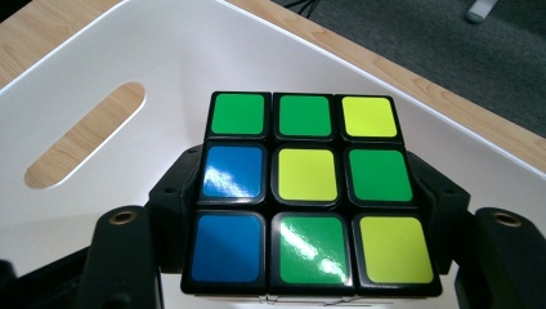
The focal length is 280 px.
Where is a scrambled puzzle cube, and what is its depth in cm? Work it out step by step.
Pixel: (309, 193)
Opposite edges: (197, 193), (415, 196)
Size in pixels = sqrt((415 - 197)**2 + (196 - 193)**2) = 218 px
Actual size ~ 6.1 cm
Distance from the camera = focal length * actual size / size in pixels = 280 * 6.1 / 218 = 7.8 cm
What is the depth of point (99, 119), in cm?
28.7
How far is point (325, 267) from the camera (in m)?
0.07
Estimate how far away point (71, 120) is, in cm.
15.3
